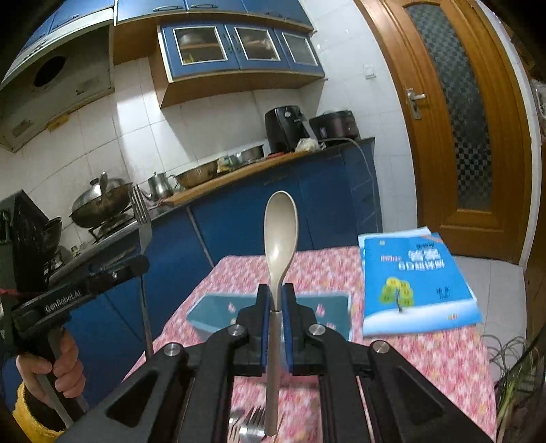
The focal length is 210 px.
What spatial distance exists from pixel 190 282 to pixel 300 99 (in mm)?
1569

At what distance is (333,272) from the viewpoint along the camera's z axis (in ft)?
1.342

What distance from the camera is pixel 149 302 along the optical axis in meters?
0.575

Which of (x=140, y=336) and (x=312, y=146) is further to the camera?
(x=312, y=146)

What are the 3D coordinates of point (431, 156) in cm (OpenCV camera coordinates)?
(88.9, -45.3, 86.8)

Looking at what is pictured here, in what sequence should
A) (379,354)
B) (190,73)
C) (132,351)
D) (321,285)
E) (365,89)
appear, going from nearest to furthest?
(379,354), (321,285), (132,351), (190,73), (365,89)

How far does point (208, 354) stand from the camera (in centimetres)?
6.4

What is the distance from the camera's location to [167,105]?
34.51 inches

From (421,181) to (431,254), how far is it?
92.3 cm

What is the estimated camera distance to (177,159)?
100.7cm

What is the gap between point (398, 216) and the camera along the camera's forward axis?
1335 millimetres

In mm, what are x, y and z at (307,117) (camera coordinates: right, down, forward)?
(279, -977, 1494)

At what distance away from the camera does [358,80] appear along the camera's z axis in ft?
3.371

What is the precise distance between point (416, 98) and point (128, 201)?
147.8 cm

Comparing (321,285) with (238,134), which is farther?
(238,134)

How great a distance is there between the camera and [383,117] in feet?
3.493

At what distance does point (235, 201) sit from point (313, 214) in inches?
15.77
